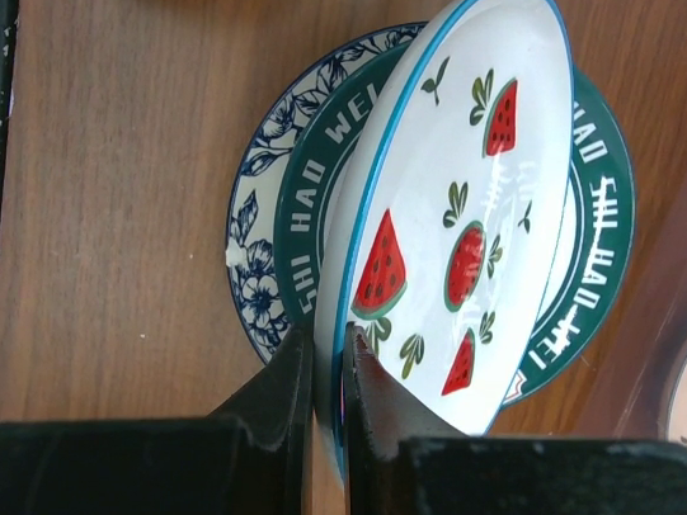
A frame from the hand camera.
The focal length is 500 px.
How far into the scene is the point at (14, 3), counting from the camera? It's roughly 0.216 meters from the lens.
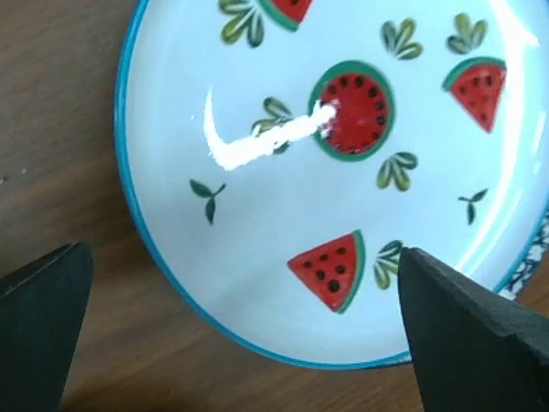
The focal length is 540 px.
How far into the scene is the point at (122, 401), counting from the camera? It's roughly 0.253 meters from the lens.
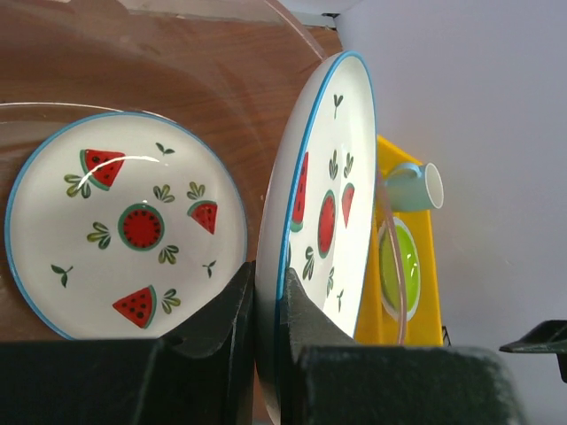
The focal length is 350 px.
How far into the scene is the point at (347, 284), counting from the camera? It's roughly 0.267 meters from the lens.
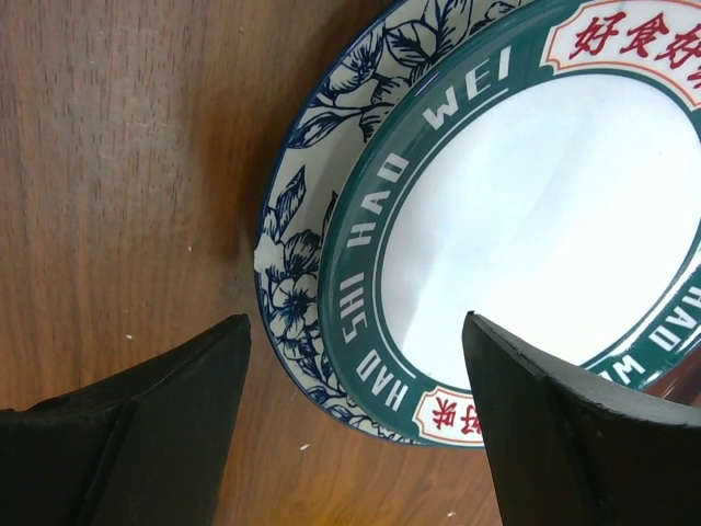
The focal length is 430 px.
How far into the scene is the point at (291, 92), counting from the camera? It's roughly 0.145 meters from the lens.
